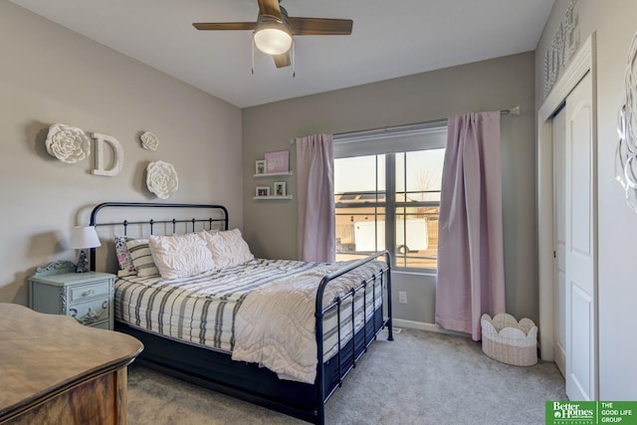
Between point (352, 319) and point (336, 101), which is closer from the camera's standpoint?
point (352, 319)

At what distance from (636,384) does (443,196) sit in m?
1.97

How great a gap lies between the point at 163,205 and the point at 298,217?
1469 mm

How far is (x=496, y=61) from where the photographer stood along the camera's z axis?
2.81 meters

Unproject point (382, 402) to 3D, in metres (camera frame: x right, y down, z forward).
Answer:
(0.42, 1.24, 1.96)

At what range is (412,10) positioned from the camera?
216cm

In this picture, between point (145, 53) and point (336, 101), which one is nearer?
point (145, 53)

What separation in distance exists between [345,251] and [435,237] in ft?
3.34

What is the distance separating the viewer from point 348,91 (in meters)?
3.45

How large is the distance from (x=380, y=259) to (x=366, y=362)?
1.20m

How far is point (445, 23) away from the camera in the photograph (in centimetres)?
231

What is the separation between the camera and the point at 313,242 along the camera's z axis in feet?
11.5

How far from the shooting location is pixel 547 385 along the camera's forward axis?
2.13 metres

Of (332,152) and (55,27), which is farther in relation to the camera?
(332,152)

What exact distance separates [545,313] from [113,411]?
2.99 m

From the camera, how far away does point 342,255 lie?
3.59 metres

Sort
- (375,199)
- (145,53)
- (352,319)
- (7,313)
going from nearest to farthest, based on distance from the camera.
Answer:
(7,313)
(352,319)
(145,53)
(375,199)

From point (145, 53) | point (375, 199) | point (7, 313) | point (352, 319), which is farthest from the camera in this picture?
point (375, 199)

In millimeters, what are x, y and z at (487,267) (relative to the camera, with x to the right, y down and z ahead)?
(1567, 508, 2789)

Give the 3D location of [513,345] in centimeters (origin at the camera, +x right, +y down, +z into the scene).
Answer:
(156, 107, 240)

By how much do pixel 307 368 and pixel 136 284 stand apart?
1.56 meters

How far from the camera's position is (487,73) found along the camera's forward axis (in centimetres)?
284

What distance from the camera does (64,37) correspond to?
2.35 meters
